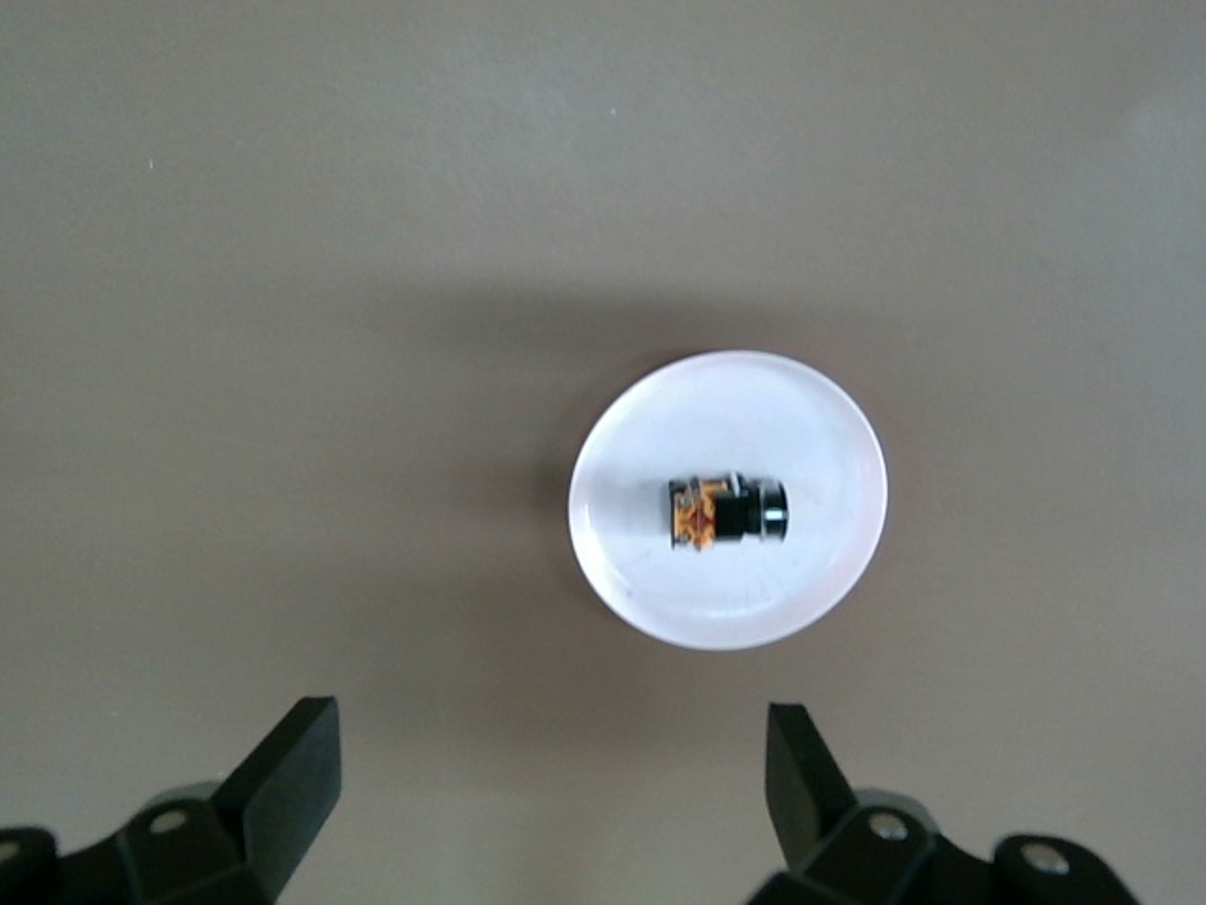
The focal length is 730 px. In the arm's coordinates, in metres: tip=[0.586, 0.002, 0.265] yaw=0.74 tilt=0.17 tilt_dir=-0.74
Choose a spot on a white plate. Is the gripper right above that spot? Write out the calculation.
White plate: pixel (718, 413)
Going straight down, the gripper lands at: (576, 426)
Error right in the image ≈ 0.083 m
Error up in the image ≈ 0.006 m
Image right, in the arm's axes = (cos(yaw), sin(yaw)) = (cos(0.74), sin(0.74)) = (0.738, 0.674)
Image up, in the arm's axes = (-sin(yaw), cos(yaw)) = (-0.674, 0.738)
Move = error right · image right + error up · image up = 0.083 · (0.738, 0.674) + 0.006 · (-0.674, 0.738) = (0.057, 0.060) m
Goal = tip + move = (0.586, 0.002) + (0.057, 0.060) = (0.643, 0.062) m
Distance to move = √(0.057² + 0.060²) = 0.083 m
Lined up (within 0.02 m)? 0.083 ≥ 0.02, so no
